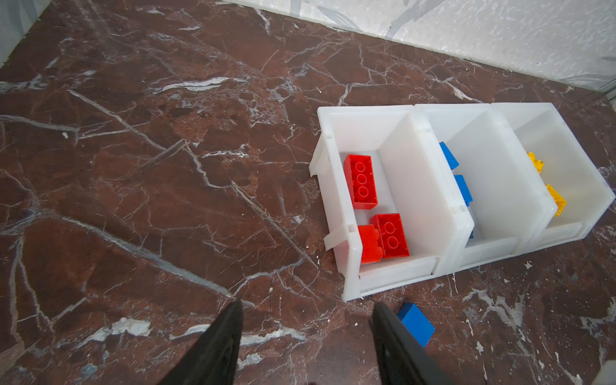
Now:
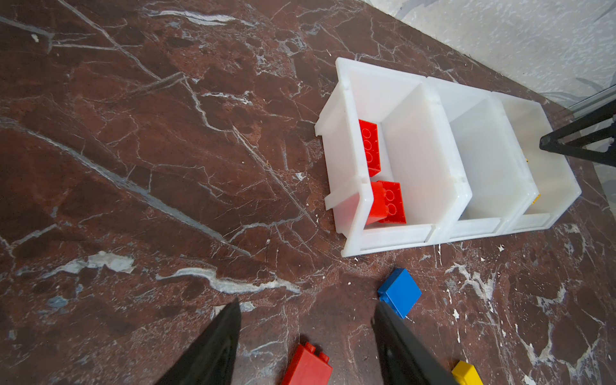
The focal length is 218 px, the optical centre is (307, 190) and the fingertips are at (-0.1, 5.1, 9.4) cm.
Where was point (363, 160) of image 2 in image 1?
[349, 207]
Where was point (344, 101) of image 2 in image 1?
[327, 150]
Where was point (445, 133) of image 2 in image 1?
[439, 161]
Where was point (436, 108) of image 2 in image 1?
[427, 136]
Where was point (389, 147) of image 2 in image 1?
[387, 174]
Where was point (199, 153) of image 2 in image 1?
[202, 212]
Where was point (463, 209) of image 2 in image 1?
[466, 238]
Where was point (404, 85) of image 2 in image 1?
[391, 117]
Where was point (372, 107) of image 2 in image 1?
[363, 140]
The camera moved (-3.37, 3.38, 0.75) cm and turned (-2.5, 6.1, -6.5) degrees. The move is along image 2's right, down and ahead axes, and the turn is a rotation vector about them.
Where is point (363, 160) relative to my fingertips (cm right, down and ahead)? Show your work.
In image 1: (349, 207)
Lens distortion: small, but non-square pixels can throw off triangulation
Depth by eye ≈ 19.1 cm
Right of the camera = (x - centre x) * depth / focal length = (363 - 307) * 19.1 / 218 = 4.9 cm
Down from the camera = (y - centre y) * depth / focal length = (160 - 190) * 19.1 / 218 = -2.6 cm
Offset = (right, down, depth) - fingertips = (4.9, -2.6, 19.1) - (-0.1, 5.1, 9.4) = (5.0, -7.7, 9.7) cm
Between the fingers? no
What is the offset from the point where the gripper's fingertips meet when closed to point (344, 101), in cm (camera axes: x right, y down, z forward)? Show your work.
In image 1: (327, 150)
Lens distortion: small, but non-square pixels can throw off triangulation
Depth by eye ≈ 20.6 cm
Right of the camera ≈ 3.5 cm
Down from the camera ≈ -7.9 cm
Offset = (right, down, depth) - fingertips = (3.5, -7.9, 20.6) - (-0.1, 5.1, 9.4) = (3.6, -13.0, 11.2) cm
Between the fingers? no
